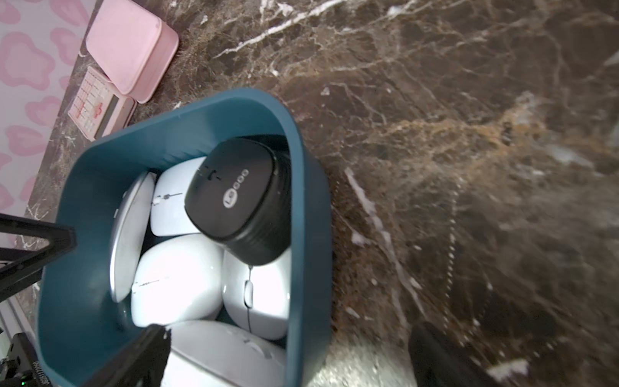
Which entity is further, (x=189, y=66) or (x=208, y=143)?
(x=189, y=66)

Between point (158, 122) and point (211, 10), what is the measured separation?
182 millimetres

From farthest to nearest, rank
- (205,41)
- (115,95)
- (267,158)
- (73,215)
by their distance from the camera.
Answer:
(115,95), (205,41), (73,215), (267,158)

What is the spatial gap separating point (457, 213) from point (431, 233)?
0.051 ft

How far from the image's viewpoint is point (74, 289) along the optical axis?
197 millimetres

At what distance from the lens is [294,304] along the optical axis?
0.321 feet

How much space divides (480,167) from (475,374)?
9.6cm

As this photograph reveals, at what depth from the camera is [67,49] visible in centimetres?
46.4

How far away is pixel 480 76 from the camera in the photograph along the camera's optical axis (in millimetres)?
147

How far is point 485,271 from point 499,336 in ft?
0.086

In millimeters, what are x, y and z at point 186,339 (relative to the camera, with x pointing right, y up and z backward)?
(-70, -77, -140)

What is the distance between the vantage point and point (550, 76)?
0.134m

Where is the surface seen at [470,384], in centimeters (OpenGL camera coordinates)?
(4.1, -4.6, -7.0)

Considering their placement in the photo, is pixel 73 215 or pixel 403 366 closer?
pixel 403 366

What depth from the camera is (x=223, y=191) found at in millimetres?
134

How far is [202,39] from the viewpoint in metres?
0.268

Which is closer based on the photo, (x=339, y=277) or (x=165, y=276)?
(x=339, y=277)

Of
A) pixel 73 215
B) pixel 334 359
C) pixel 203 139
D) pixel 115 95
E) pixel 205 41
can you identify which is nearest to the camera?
pixel 334 359

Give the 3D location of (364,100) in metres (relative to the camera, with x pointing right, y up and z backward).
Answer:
(0.035, 0.057, -0.172)

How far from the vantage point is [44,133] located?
456 millimetres

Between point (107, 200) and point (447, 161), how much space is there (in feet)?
0.900

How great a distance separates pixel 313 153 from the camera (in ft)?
0.592

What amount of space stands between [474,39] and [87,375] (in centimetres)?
31.8
